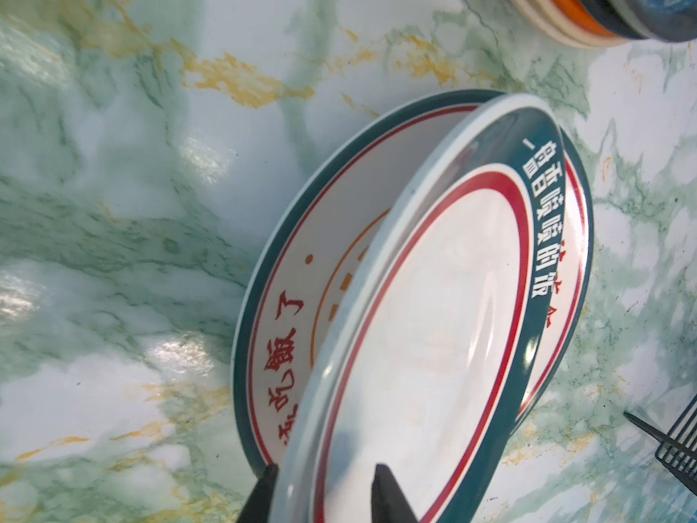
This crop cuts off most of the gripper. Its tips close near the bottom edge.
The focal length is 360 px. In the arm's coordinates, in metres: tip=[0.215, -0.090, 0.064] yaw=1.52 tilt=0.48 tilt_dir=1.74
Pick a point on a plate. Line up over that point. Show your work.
Plate: at (436, 268)
Spot straight below the gripper: (258, 373)
Offset right in the picture ~ 0.059 m
Offset up in the picture ~ 0.039 m
Picture right, in the arm's axes = (cos(yaw), sin(yaw)) = (cos(1.52), sin(1.52)) = (0.051, 0.999)
Picture up, in the arm's axes = (-sin(yaw), cos(yaw)) = (-0.999, 0.051)
Move = offset right * picture right + offset up * picture up = 0.059 * (0.051, 0.999) + 0.039 * (-0.999, 0.051) = (-0.036, 0.061) m
Goal = tip + move = (0.215, -0.090) + (-0.036, 0.061) = (0.179, -0.029) m
Distance to move = sqrt((-0.036)**2 + 0.061**2) = 0.071 m
Lined up already (within 0.02 m)? 0.071 >= 0.02, so no
